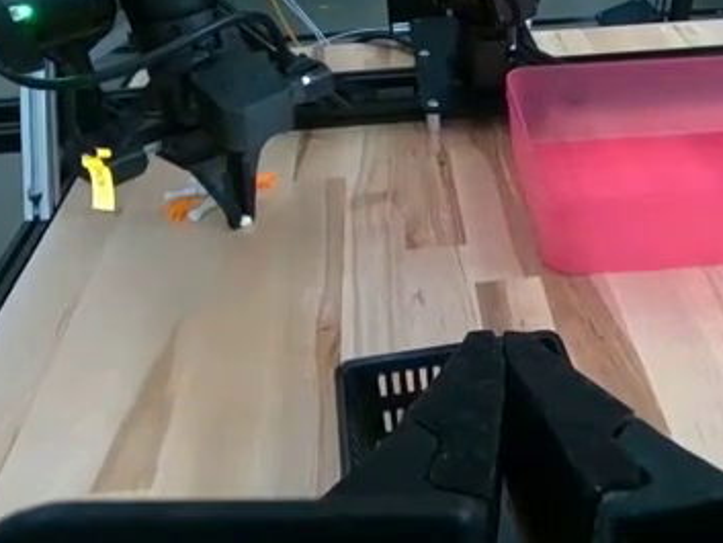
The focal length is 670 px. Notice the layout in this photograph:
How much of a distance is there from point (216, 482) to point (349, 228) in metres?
0.211

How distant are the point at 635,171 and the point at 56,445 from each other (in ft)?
1.447

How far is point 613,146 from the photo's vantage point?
54.1cm

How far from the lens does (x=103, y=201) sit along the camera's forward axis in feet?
1.381

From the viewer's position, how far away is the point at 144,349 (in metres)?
0.428

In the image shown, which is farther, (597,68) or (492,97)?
(492,97)

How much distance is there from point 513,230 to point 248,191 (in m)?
0.192

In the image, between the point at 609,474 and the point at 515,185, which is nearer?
the point at 609,474

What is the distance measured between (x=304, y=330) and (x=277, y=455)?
0.291ft

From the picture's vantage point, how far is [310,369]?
0.399 metres

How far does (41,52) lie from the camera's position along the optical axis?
0.383 meters

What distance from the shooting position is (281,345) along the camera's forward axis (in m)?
0.417

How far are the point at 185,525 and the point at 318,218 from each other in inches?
18.74

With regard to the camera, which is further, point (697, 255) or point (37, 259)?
point (37, 259)

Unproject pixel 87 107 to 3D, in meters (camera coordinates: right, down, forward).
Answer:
(-0.234, -0.142, 0.597)

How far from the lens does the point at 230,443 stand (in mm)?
368

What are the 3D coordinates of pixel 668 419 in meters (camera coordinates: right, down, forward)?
(0.165, 0.079, 0.342)

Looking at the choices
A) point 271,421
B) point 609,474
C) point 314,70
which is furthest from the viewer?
point 314,70

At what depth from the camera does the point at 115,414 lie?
39.2cm

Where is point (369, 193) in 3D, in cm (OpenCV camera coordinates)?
(0.8, -6.2, 52.5)

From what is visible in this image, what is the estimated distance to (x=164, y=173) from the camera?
0.578 m

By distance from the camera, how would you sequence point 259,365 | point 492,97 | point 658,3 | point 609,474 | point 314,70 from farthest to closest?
point 658,3
point 492,97
point 314,70
point 259,365
point 609,474

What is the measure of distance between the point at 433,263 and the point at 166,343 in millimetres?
178
